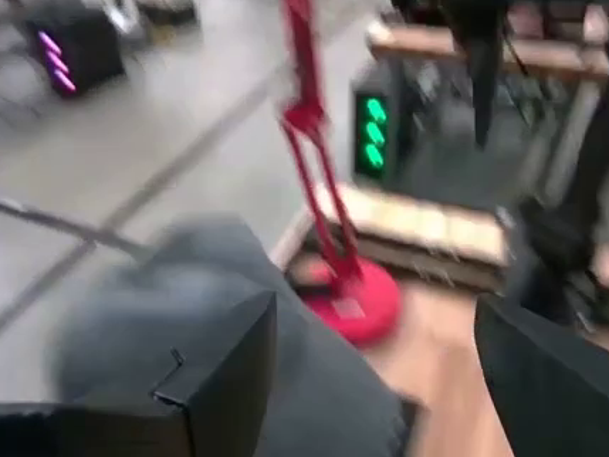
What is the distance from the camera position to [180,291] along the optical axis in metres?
0.27

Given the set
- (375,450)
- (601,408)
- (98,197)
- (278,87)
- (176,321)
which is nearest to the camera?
(601,408)

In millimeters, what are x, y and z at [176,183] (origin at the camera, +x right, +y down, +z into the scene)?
(-658, -230, 2445)

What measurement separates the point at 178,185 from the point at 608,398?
2485 millimetres

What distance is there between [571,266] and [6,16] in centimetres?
344.4

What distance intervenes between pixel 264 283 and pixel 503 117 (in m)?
2.69

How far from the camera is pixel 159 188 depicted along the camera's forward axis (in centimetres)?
242.3

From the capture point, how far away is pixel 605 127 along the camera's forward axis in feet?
1.52

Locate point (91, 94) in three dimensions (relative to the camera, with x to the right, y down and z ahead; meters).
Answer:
(-1.451, -0.916, 3.268)

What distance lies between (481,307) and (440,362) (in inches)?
20.41

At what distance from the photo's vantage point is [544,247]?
56.9 cm

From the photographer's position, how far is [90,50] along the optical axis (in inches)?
122.87

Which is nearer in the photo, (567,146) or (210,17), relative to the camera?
(567,146)

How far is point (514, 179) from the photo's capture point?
7.083 ft

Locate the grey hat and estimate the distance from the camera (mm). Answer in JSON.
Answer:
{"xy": [165, 310], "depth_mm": 255}

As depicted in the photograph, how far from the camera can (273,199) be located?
2282 millimetres

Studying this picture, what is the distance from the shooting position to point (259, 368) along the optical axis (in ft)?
0.29

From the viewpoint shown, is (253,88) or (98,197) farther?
(253,88)
